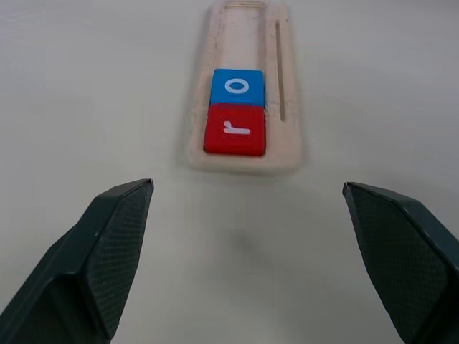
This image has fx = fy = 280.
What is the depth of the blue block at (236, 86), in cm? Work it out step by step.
Physical size ≈ 3.4 cm
Opposite edges: (211, 86), (264, 88)
Apparent size = sqrt((264 - 211)^2 + (88 - 86)^2) = 53 px
Depth = focal length * physical size / apparent size = 280 * 3.4 / 53 = 18.0 cm
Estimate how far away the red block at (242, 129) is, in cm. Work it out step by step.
Physical size ≈ 3.5 cm
Opposite edges: (205, 127), (265, 131)
Apparent size = sqrt((265 - 205)^2 + (131 - 127)^2) = 60 px
Depth = focal length * physical size / apparent size = 280 * 3.5 / 60 = 16.3 cm
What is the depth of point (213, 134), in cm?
16.3
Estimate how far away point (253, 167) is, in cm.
15.8
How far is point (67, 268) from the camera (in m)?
0.06
